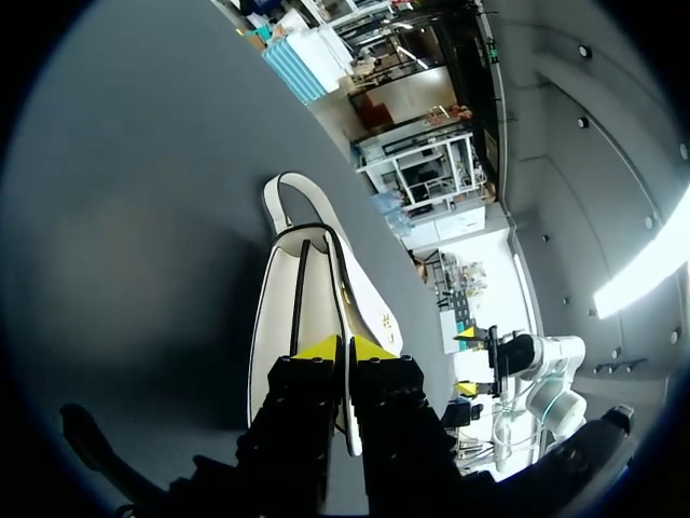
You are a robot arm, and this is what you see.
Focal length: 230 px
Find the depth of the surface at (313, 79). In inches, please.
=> 46.9
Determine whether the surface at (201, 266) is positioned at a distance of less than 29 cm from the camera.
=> Yes.
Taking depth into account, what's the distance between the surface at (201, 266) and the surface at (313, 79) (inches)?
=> 63.4
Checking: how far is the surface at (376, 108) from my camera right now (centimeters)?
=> 433.1
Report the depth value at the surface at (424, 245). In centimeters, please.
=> 561.4
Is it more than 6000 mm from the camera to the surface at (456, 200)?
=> No.
